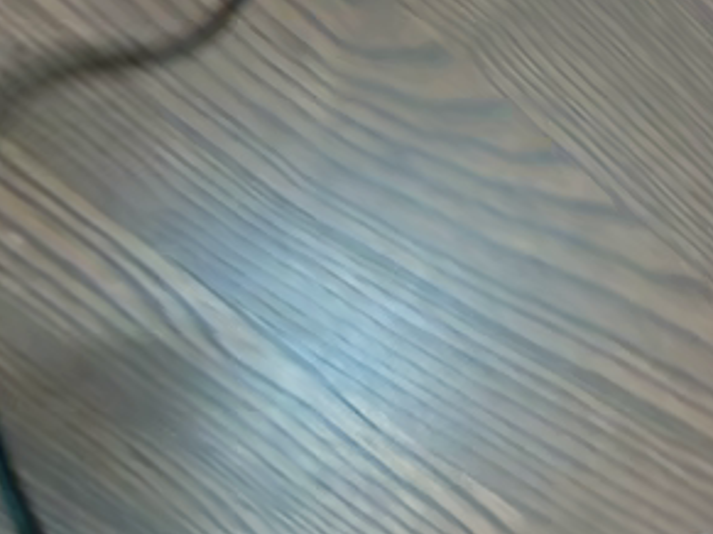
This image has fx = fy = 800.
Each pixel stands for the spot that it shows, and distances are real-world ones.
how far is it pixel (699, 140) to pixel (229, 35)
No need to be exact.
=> ~191 mm.
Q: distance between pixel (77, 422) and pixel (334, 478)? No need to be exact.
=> ~88 mm.
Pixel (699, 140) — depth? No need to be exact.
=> ~328 mm.
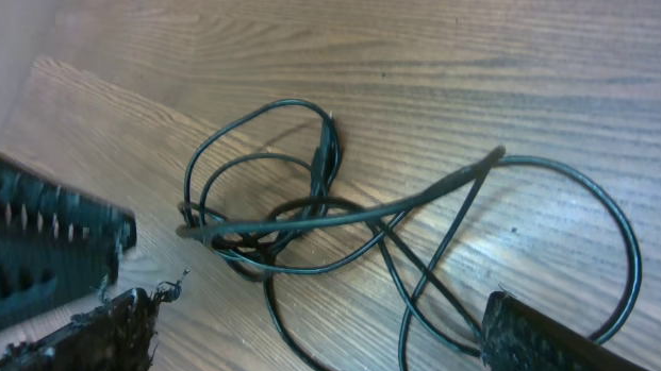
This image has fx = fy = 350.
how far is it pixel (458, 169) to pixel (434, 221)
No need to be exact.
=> ~39 mm.
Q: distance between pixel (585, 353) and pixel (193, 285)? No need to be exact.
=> ~330 mm.
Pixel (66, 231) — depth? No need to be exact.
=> ~113 mm.
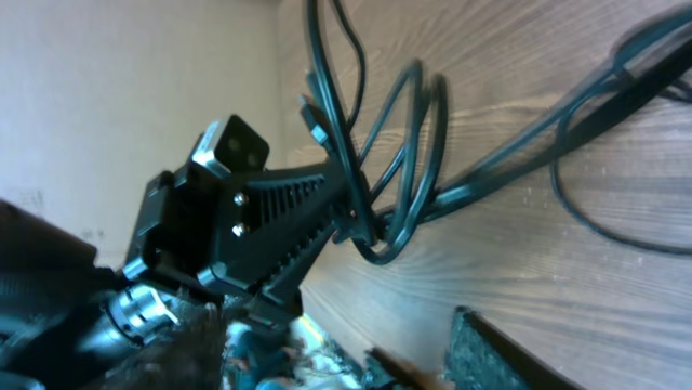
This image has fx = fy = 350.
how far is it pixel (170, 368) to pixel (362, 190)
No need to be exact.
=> ~126 mm.
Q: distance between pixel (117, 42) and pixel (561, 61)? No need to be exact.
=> ~864 mm.
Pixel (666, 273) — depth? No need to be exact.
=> ~239 mm.
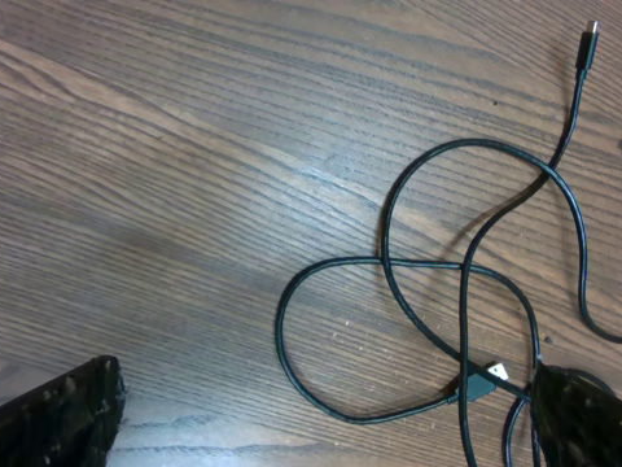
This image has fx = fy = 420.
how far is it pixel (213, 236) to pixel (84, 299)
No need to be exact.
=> ~78 mm.
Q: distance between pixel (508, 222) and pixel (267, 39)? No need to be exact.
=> ~200 mm.
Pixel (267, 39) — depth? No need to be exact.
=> ~254 mm.
